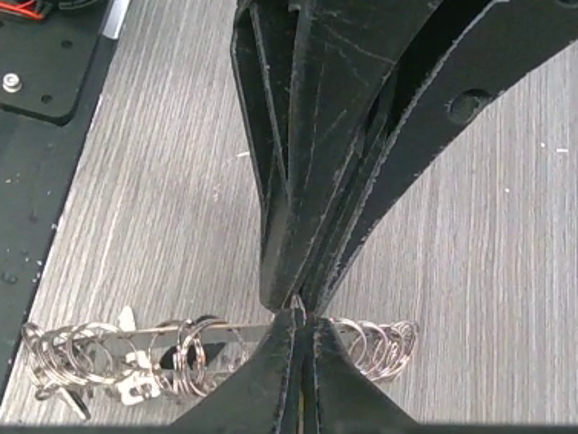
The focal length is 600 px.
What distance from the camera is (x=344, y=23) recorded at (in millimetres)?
102

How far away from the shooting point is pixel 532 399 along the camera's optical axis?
1.234ft

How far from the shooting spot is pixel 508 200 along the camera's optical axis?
1.399 feet

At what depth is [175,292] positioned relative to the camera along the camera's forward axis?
1.136 ft

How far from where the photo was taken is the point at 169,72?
15.61 inches

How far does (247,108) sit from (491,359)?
0.924ft

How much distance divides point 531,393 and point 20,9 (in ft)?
1.30

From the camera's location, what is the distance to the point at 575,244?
0.43m

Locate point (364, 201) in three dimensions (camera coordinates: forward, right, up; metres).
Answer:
(0.138, 0.017, 0.003)

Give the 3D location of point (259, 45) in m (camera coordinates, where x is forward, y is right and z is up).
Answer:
(0.147, -0.007, 0.041)

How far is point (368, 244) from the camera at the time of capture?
1.269 feet

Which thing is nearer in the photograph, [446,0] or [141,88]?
[446,0]

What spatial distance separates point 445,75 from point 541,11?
2.1 cm

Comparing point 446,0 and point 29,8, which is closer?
point 446,0

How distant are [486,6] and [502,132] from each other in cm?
37.4

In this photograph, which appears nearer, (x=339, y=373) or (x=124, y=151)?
(x=339, y=373)

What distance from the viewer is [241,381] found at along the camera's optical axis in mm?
98

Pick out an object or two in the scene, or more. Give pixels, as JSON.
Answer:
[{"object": "keyring", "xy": [128, 351]}]
